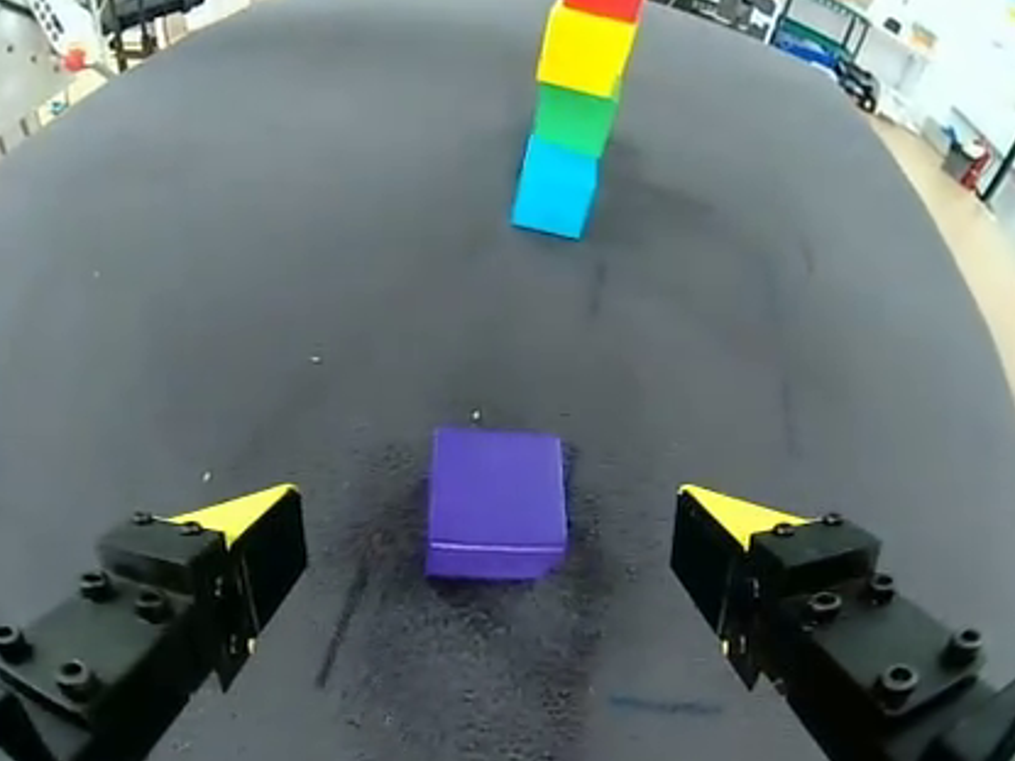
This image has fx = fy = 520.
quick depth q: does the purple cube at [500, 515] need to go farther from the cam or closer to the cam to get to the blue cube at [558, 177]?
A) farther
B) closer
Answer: A) farther
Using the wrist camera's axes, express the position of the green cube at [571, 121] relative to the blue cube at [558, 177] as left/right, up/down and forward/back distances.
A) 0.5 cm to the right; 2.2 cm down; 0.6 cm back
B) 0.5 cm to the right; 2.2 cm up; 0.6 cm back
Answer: B) 0.5 cm to the right; 2.2 cm up; 0.6 cm back
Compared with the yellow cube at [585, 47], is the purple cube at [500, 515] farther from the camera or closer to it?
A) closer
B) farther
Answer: A) closer
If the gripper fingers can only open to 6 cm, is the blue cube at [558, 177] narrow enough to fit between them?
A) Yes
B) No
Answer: A) Yes
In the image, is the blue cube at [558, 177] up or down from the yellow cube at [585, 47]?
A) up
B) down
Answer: B) down
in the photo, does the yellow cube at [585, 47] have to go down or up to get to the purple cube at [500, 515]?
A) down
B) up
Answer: A) down
